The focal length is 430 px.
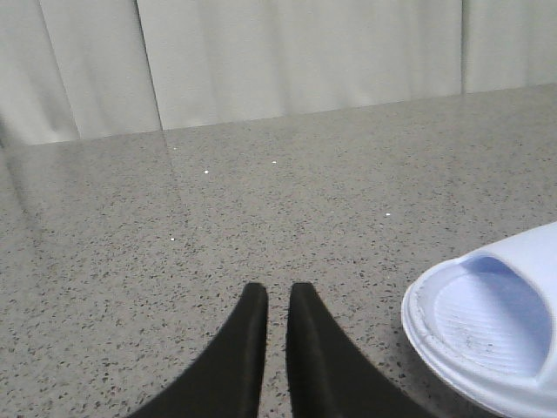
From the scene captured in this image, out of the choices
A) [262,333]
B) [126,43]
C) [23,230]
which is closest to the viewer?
[262,333]

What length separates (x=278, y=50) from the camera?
594 mm

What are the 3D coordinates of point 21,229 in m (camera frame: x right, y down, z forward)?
(-0.223, 0.033, 0.374)

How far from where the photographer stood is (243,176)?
1.404 feet

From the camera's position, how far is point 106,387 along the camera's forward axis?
0.206 meters

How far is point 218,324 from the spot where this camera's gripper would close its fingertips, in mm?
131

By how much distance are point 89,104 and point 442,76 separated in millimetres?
496

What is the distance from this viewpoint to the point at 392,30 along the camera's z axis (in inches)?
22.98

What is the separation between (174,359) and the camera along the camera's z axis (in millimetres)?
217

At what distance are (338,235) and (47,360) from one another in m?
0.191

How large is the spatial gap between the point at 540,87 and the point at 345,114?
27.4 cm

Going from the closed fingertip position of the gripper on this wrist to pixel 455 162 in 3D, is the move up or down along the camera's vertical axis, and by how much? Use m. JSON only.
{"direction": "up", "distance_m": 0.060}

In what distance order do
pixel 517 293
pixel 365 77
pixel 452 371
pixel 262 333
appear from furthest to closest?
pixel 365 77 > pixel 517 293 > pixel 452 371 > pixel 262 333

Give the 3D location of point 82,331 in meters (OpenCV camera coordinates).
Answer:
(-0.111, 0.079, 0.245)

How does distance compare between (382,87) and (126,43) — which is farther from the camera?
(382,87)

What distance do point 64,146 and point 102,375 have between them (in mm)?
463

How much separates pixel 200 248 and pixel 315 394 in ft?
0.821

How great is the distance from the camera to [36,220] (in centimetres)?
38.8

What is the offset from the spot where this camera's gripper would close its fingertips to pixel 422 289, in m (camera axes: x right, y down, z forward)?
(0.069, 0.014, 0.089)

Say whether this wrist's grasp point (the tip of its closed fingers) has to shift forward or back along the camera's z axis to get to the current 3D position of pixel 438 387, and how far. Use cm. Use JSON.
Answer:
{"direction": "forward", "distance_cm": 6.9}

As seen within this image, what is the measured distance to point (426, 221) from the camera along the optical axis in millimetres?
310

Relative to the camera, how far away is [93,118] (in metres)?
0.608

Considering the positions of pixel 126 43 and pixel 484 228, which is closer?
pixel 484 228

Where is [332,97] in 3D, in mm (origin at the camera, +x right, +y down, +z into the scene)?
(77, -137, 625)

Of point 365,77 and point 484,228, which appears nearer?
point 484,228

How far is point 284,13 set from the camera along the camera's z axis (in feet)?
1.910

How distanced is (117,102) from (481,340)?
55.3 centimetres
